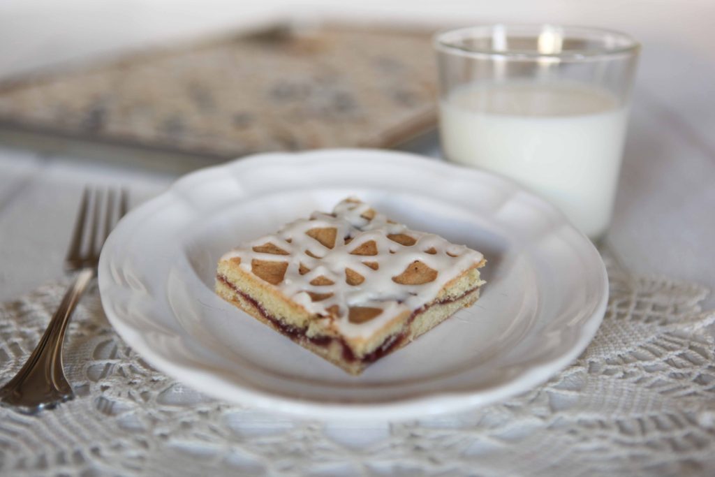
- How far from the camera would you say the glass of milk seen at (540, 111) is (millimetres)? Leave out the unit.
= 454
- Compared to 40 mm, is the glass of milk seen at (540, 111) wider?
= yes
